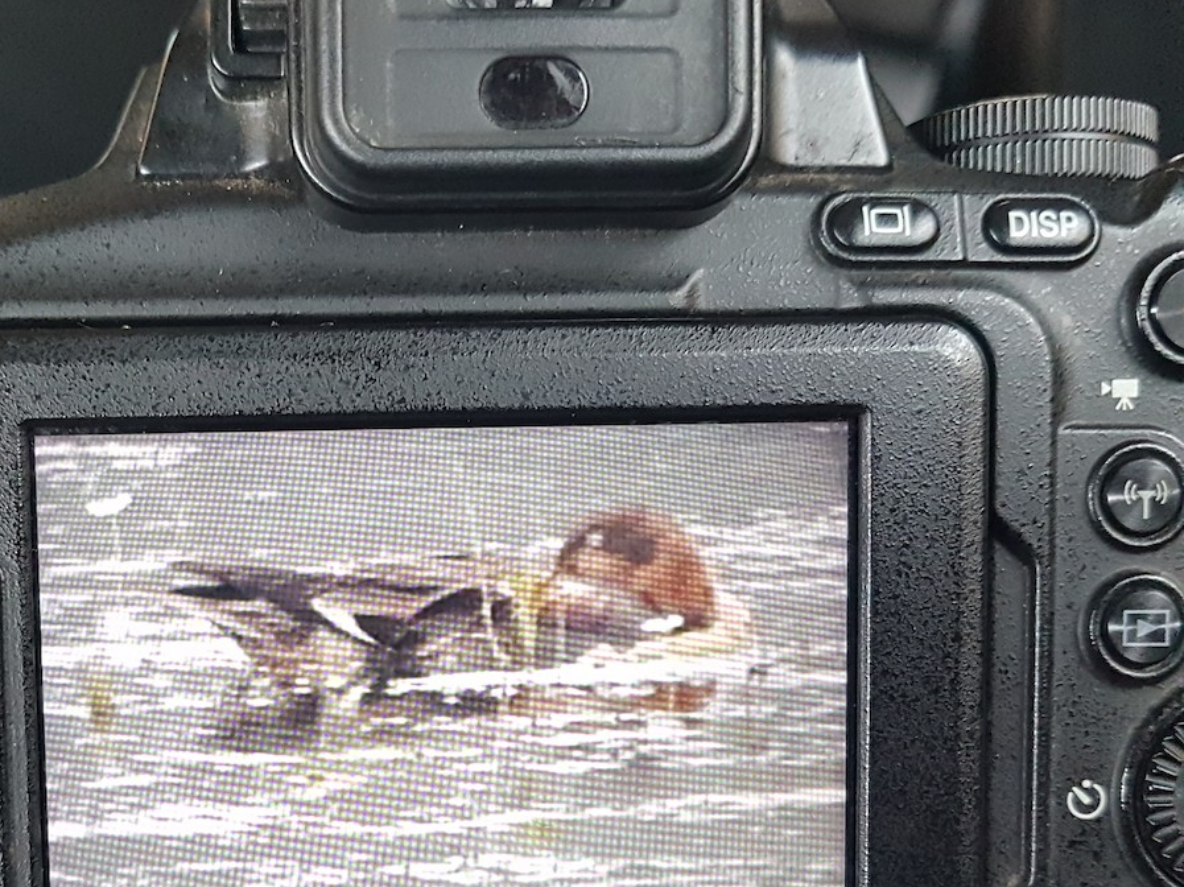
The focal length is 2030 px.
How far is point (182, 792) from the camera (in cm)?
15.6
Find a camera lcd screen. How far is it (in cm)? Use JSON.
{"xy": [446, 720], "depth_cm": 15.6}
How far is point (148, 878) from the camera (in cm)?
15.7
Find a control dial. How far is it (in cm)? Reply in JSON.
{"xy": [1047, 136], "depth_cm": 15.8}
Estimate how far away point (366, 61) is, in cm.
15.0
